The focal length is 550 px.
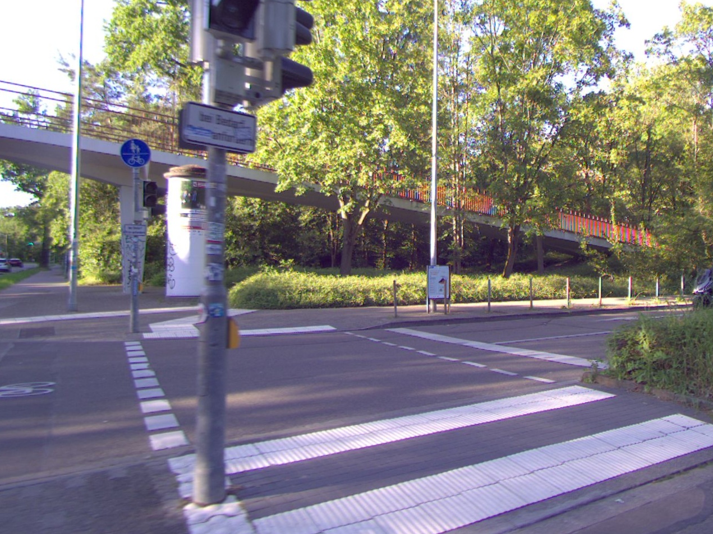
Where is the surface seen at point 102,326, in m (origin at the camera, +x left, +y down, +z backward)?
(5.30, 1.20, -12.49)

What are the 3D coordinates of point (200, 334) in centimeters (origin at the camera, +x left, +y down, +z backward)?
(299, 125, -1127)

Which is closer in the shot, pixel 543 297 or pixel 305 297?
pixel 305 297

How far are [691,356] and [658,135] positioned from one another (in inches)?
1563

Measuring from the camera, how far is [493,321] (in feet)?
43.4

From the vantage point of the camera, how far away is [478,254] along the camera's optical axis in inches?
1474

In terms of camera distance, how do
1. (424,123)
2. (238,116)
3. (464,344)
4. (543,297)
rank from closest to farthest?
(238,116), (464,344), (424,123), (543,297)

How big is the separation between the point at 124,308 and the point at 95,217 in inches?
724

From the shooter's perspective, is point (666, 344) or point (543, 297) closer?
point (666, 344)

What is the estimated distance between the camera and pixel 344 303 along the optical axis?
52.8 ft

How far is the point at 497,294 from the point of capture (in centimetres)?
1880

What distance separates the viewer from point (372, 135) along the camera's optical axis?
1648 centimetres

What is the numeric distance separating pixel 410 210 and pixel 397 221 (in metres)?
5.16

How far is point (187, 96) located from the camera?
10.6 ft

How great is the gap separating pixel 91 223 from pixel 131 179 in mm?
12389

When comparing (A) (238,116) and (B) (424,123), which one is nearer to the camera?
(A) (238,116)

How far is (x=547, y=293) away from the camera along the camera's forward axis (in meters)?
19.9

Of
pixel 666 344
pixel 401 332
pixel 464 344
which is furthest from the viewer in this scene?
pixel 401 332

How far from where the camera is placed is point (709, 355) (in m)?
5.09

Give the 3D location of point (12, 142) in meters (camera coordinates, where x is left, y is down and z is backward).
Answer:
(11.19, -3.98, -19.46)

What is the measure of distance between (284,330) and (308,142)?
8872mm

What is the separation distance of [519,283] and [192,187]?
11580mm

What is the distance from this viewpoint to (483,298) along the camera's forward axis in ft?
59.4
